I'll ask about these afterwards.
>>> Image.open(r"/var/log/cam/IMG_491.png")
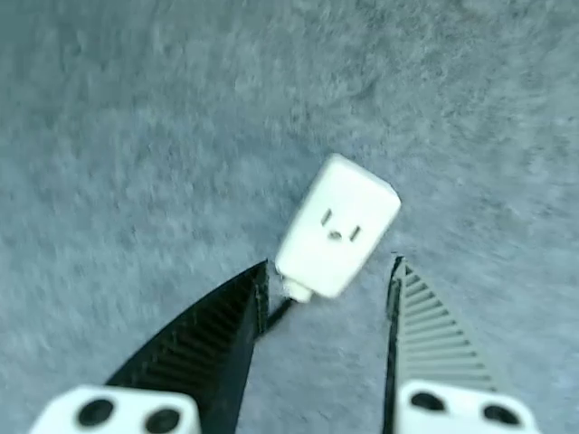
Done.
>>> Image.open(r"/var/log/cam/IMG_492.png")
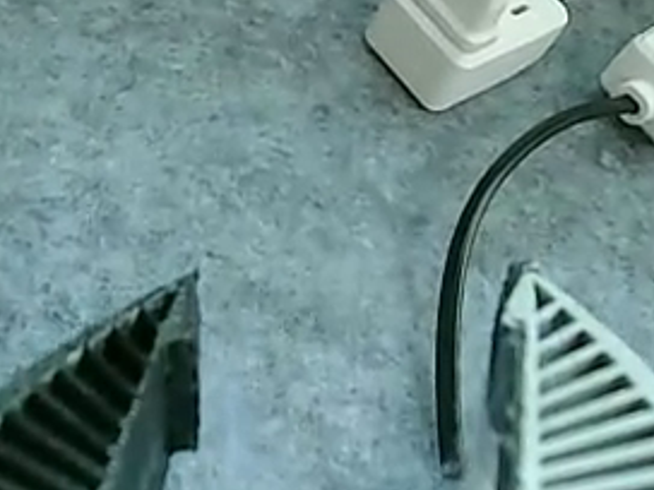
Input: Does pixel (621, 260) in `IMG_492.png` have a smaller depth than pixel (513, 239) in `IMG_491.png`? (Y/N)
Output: N
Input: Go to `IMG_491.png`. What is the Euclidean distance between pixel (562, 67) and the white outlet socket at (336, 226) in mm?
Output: 99
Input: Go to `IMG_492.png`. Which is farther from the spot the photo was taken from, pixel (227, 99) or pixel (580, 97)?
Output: pixel (580, 97)
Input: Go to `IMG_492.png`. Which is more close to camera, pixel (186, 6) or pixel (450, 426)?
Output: pixel (450, 426)
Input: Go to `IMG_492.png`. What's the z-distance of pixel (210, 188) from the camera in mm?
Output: 235
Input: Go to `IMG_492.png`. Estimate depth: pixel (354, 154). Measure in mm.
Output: 257
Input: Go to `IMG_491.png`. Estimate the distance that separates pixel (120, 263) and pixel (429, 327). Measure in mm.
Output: 137
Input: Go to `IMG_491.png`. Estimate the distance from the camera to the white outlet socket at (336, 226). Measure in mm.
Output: 149
